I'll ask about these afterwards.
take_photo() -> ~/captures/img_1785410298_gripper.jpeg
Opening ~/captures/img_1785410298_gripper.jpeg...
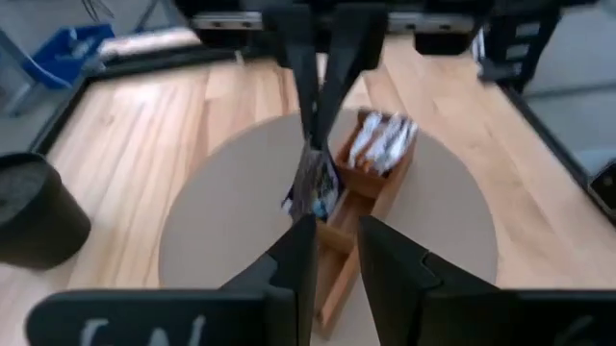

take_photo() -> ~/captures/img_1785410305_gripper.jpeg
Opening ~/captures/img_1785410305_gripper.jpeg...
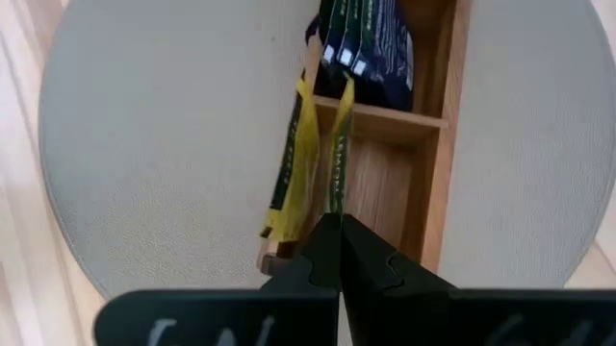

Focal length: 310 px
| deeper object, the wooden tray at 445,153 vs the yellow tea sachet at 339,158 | wooden tray |
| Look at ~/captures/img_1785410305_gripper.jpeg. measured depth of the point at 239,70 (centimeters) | 20.9 |
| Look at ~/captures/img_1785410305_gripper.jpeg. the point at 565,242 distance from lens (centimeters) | 18.2 |
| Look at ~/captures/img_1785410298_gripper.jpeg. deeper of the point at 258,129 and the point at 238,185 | point at 258,129 |
